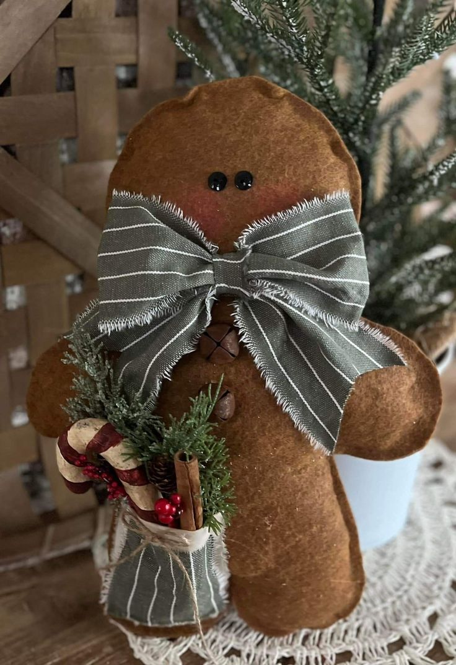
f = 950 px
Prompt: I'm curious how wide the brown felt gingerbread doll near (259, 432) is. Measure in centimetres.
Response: about 24.3 centimetres

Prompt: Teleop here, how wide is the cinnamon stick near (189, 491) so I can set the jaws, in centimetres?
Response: about 1.3 centimetres

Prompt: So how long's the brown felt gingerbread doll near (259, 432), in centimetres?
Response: about 34.5 centimetres

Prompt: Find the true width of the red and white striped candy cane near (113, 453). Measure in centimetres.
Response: about 4.2 centimetres

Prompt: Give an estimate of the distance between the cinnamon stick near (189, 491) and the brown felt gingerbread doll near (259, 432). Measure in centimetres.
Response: about 6.4 centimetres

